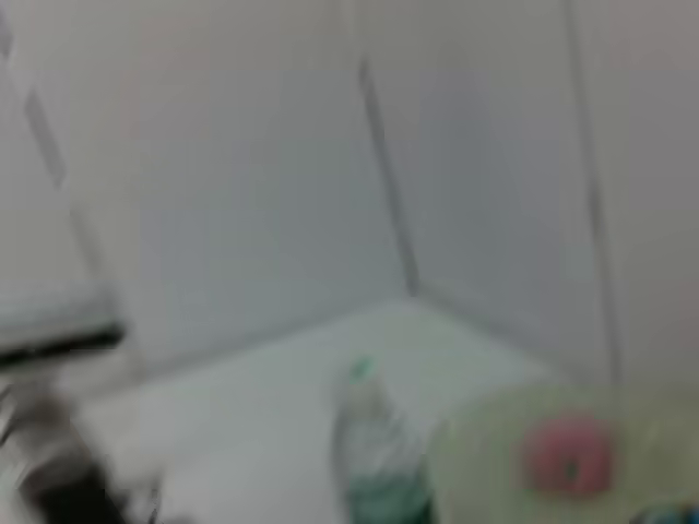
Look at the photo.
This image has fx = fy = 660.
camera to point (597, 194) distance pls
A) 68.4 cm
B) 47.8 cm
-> A
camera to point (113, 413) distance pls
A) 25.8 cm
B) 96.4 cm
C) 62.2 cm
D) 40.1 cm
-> B
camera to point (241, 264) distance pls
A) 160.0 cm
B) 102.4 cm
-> B
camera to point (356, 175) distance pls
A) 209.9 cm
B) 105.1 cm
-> B
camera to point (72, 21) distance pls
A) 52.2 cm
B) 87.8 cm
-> B
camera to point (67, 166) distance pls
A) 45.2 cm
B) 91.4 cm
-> B
